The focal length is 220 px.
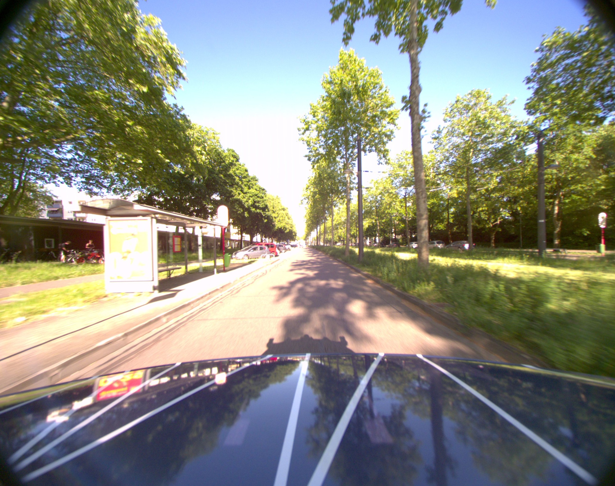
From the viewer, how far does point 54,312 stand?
4.91m

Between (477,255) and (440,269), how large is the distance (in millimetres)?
10759

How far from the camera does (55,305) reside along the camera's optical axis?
5.35 meters

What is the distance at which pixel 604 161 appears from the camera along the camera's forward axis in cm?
2268

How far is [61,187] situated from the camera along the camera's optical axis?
17.1 meters

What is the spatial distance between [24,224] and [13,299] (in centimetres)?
1789

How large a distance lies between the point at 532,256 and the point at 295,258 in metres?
19.2

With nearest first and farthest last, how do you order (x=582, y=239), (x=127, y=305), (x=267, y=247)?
(x=127, y=305) → (x=267, y=247) → (x=582, y=239)

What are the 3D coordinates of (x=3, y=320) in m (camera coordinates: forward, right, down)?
(4.30, -6.07, 1.49)

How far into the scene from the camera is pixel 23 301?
5.98 metres

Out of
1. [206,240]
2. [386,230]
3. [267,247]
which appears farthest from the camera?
[386,230]

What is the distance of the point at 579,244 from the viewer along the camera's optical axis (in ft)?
81.2

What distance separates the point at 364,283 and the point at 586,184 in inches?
1165

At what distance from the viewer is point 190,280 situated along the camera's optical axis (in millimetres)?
9350

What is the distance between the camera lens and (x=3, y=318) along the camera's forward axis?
435cm

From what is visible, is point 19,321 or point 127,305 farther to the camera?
point 127,305

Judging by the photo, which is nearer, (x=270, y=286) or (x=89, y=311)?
(x=89, y=311)

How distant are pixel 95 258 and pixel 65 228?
9527 mm

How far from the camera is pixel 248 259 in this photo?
799 inches

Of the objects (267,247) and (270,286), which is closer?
(270,286)

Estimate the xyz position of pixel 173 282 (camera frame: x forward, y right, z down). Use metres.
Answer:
(8.96, -5.62, 1.52)

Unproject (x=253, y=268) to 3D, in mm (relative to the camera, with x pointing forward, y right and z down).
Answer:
(14193, -3648, 1512)

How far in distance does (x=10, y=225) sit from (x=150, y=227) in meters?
23.3
